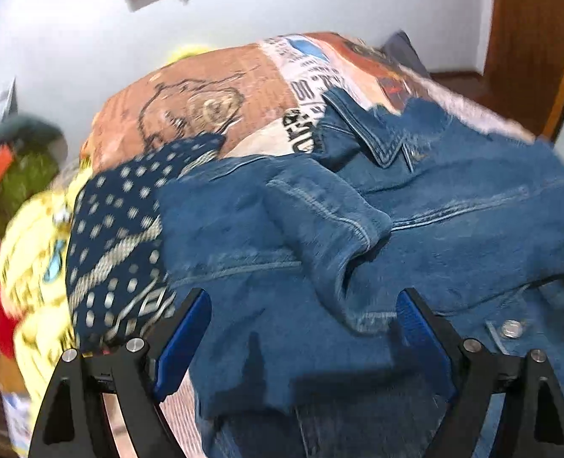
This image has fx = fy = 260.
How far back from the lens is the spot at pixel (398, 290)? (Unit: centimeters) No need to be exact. Maybe 17 cm.
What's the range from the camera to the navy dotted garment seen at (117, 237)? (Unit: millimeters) Approximately 220 mm.
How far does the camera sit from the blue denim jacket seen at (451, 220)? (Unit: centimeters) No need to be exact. 20 cm or so.
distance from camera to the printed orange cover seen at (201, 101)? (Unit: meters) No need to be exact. That's 0.46 m.
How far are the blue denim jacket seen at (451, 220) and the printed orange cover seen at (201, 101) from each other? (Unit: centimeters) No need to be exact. Straight line: 47 cm.
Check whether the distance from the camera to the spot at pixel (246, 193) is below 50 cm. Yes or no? yes
